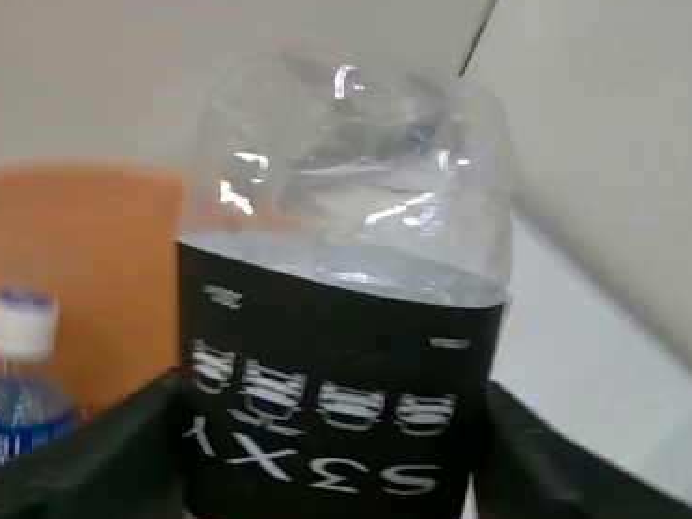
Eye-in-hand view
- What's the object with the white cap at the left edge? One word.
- Bottle
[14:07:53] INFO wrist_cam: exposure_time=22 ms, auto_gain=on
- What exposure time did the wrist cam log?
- The log shows an exposure time of 22 ms.
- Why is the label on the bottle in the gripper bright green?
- It isn't green, the label is black with white print.
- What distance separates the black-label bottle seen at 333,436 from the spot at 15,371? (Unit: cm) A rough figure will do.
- Straight line: 25 centimetres.
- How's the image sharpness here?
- Soft and a bit blurry
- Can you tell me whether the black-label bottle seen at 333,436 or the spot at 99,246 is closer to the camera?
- Should be the black-label bottle seen at 333,436.
